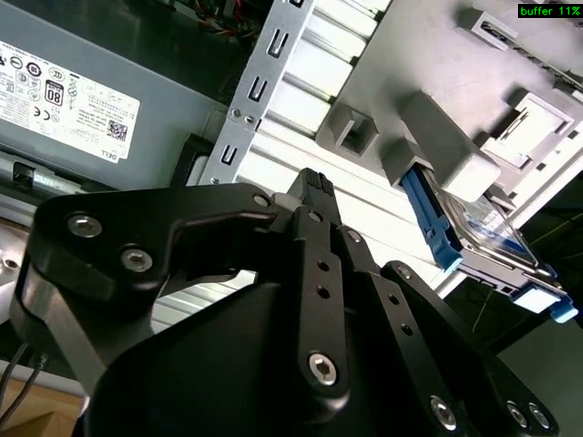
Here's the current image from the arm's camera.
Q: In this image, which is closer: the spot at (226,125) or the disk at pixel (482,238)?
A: spot at (226,125)
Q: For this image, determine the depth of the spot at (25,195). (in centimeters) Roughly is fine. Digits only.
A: 21
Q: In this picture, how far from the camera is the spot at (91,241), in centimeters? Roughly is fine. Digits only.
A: 7
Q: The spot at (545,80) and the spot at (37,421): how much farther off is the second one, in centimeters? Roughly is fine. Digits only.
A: 59
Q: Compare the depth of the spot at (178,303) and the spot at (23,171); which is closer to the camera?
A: spot at (23,171)
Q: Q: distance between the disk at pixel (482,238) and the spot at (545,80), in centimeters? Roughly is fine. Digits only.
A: 17
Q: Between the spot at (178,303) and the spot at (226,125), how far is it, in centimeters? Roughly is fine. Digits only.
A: 39
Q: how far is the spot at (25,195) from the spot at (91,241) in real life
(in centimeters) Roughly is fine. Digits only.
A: 18
